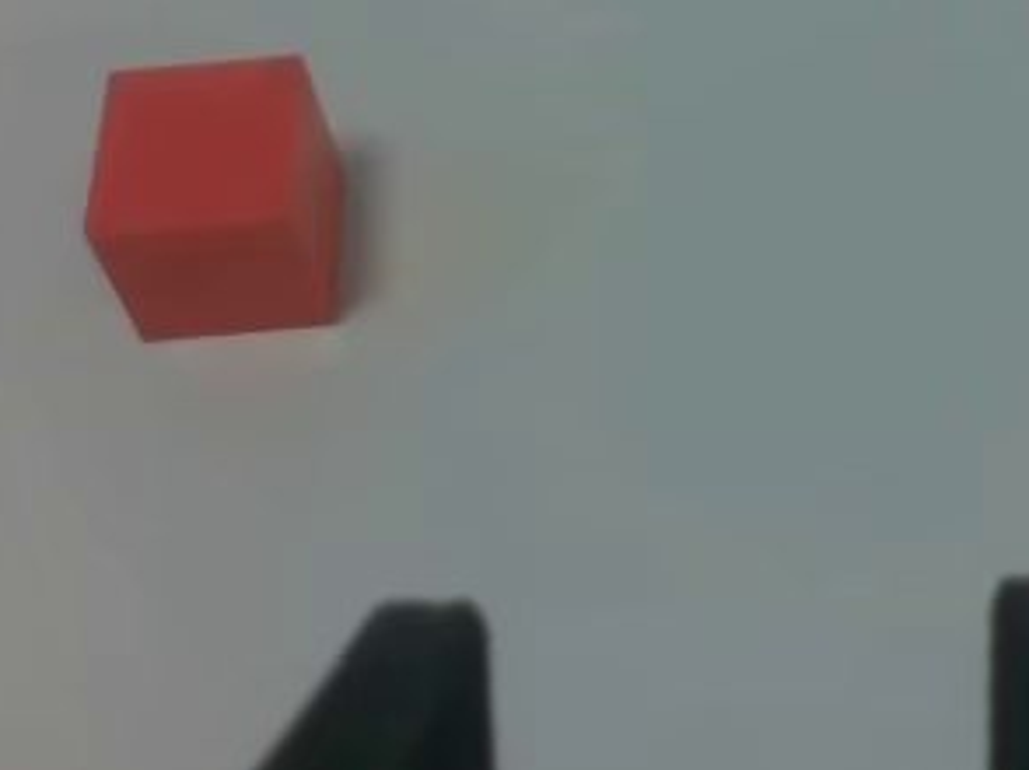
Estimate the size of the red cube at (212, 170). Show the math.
True size ≈ 5.1 cm
Edges: (204, 66), (227, 334)
Apparent size = √((227 - 204)² + (334 - 66)²) = 269 px
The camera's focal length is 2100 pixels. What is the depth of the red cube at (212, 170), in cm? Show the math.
Distance = focal length · true size / apparent size = 2100 · 5.1 / 269 = 39.8 cm
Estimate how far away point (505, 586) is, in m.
0.368
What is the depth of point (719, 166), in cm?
42.3
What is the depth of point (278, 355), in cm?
40.3
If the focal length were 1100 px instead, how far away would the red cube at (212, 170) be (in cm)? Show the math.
Distance = focal length · true size / apparent size = 1100 · 5.1 / 269 = 20.9 cm
